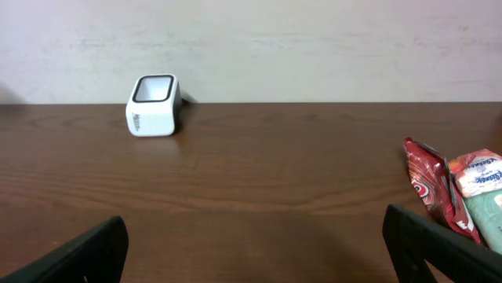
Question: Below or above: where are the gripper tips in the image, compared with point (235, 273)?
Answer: above

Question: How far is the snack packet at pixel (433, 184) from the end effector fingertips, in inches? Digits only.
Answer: 13.3

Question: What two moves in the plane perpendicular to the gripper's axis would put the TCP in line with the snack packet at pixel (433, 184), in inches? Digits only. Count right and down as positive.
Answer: (9.5, 4.6)

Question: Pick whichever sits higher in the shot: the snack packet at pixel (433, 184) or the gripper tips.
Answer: the snack packet at pixel (433, 184)

